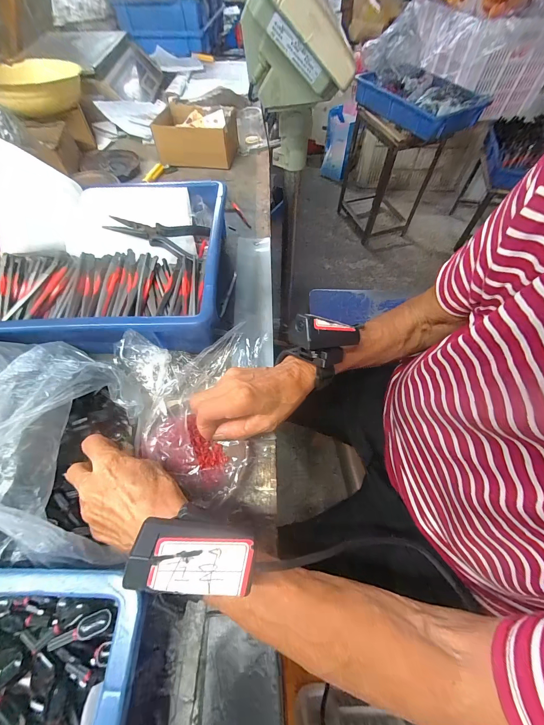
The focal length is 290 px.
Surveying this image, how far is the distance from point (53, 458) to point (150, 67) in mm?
1105

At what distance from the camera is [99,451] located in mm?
239

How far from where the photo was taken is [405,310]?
35.3 centimetres

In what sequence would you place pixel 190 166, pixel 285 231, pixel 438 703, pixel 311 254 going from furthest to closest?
1. pixel 311 254
2. pixel 285 231
3. pixel 190 166
4. pixel 438 703

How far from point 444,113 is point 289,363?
1176mm

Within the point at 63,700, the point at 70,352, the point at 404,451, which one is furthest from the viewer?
the point at 404,451

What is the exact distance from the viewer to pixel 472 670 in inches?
6.27

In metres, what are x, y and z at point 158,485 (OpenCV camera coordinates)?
(-0.088, 0.095, 0.224)

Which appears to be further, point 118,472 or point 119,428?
point 119,428

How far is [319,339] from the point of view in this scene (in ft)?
0.90

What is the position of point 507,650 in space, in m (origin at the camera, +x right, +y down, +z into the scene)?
(0.128, 0.157, 0.157)

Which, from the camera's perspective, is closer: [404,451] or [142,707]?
[142,707]

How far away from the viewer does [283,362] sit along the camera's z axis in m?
0.32

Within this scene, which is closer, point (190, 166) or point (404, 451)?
point (404, 451)

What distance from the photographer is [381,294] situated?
1.11 meters

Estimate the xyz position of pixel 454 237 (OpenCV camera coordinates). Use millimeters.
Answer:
(897, -614, 1423)

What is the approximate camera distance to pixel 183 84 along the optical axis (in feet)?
2.62

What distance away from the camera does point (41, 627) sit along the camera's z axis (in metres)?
0.22

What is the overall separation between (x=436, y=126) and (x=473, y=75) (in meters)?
0.37

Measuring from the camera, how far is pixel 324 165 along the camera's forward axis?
1.69 metres

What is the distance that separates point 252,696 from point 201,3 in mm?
1542

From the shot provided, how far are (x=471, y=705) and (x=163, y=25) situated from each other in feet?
4.88

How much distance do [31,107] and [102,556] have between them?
77.4 centimetres
